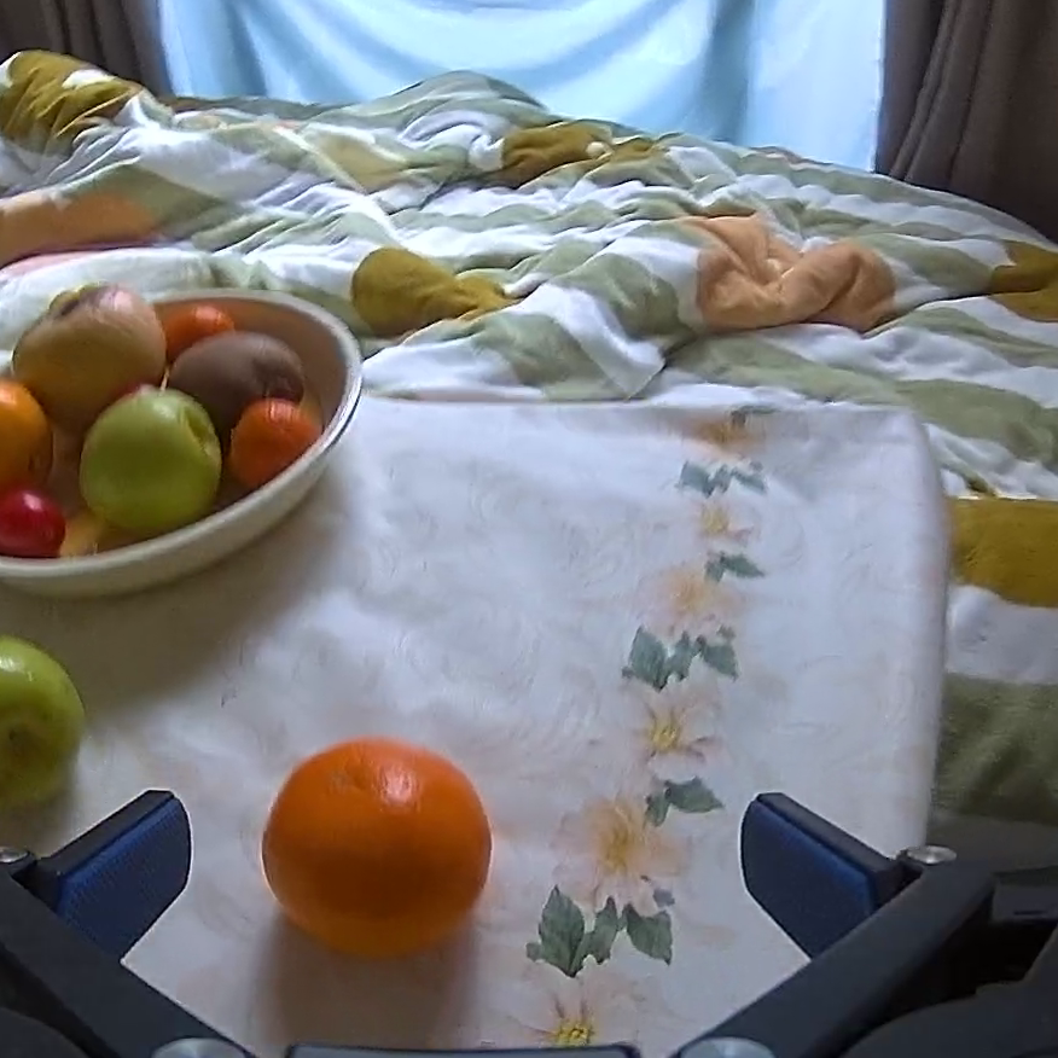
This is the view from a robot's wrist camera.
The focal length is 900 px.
[request] Compute the depth of the rumpled quilt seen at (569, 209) in camera coordinates. I need it in centimeters. Digits only.
[reply] 97.0
[request] The dimpled round orange width? I need it in centimeters. Digits only.
[reply] 5.6
